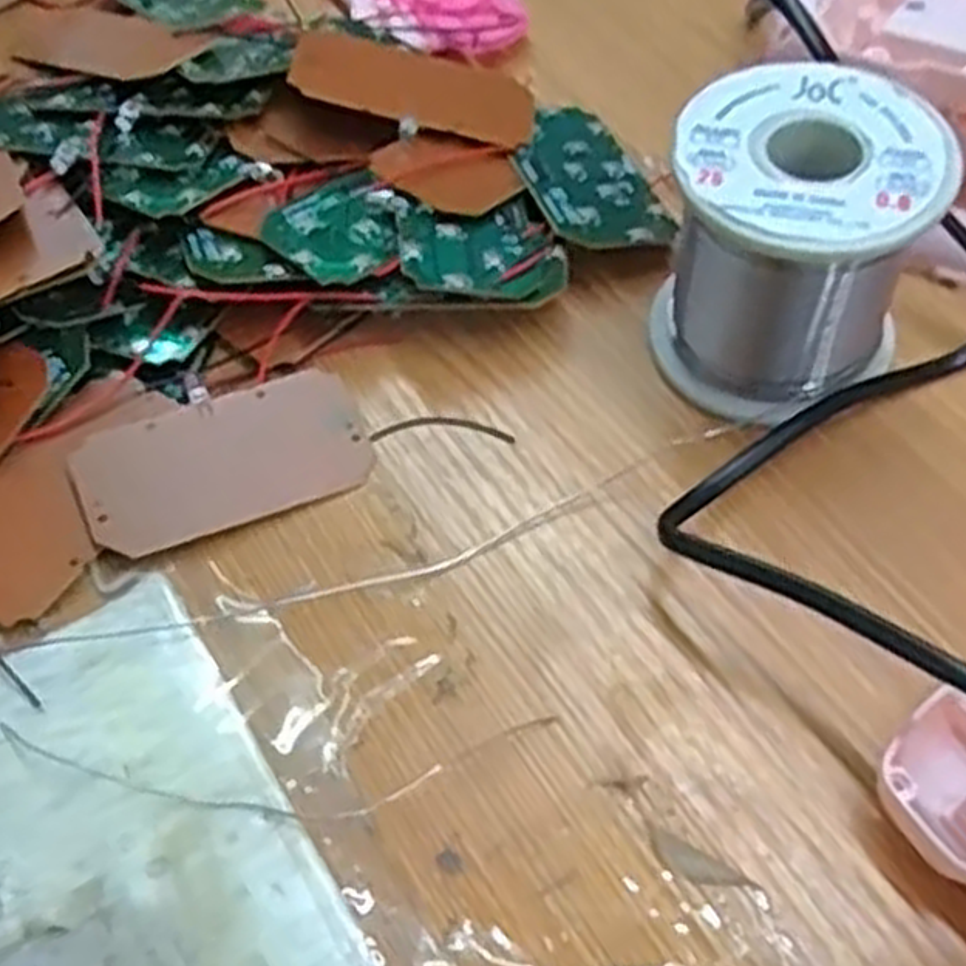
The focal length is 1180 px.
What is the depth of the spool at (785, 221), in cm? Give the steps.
Edges: (780, 62), (780, 422)
True size ≈ 8.9 cm
Size in the image = 422 - 62 = 360 px
Distance = focal length * true size / size in the image = 1180 * 8.9 / 360 = 29.2 cm
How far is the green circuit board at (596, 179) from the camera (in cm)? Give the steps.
Edges: (538, 110), (640, 250)
True size ≈ 5.1 cm
Size in the image = sqrt((640 - 538)^2 + (250 - 110)^2) = 173 px
Distance = focal length * true size / size in the image = 1180 * 5.1 / 173 = 34.8 cm
